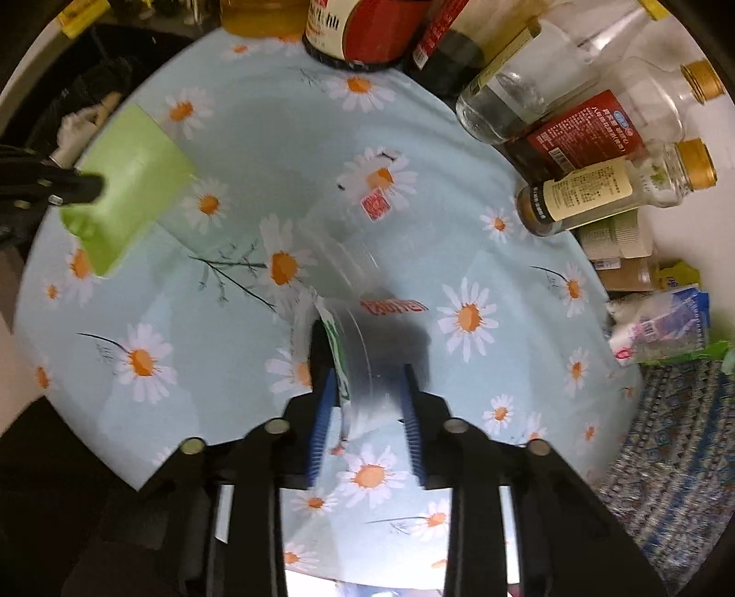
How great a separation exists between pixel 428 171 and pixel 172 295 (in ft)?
0.711

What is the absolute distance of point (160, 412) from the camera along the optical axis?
162 millimetres

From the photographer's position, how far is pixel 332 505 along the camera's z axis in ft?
0.633

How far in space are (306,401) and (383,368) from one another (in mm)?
43

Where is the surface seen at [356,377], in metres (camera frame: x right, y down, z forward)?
(-0.003, 0.030, 0.114)

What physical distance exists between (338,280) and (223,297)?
8.1 centimetres

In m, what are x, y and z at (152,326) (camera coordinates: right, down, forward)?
(-0.153, 0.016, 0.161)

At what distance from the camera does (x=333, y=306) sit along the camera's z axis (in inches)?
4.89

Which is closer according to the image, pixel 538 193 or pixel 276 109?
pixel 276 109

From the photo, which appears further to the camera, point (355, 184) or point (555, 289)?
point (555, 289)

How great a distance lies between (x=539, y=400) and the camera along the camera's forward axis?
242 mm

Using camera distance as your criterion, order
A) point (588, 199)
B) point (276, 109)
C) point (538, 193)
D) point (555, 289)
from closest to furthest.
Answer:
point (588, 199), point (276, 109), point (538, 193), point (555, 289)

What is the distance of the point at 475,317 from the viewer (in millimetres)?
219

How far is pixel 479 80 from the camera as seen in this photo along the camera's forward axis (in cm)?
16.6

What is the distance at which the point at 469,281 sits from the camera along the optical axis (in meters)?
0.217

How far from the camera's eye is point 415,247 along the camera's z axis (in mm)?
206

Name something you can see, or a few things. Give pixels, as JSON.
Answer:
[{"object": "clear plastic cup", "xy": [349, 294]}]

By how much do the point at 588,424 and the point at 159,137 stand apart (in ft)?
1.766
